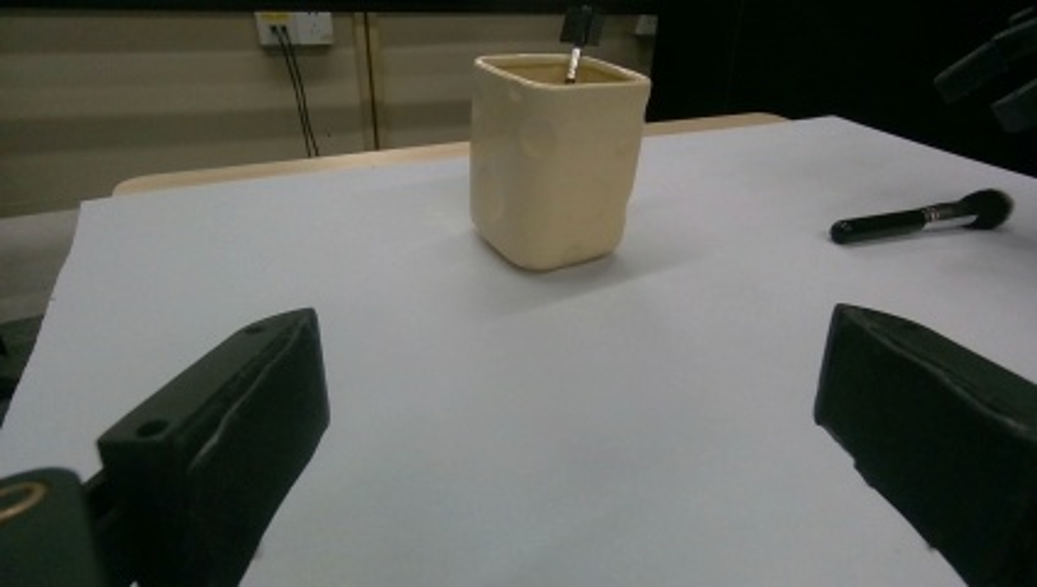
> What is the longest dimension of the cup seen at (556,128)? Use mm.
137 mm
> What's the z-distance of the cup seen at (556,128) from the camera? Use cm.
26.5 cm
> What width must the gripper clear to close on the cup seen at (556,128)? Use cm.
9.6 cm
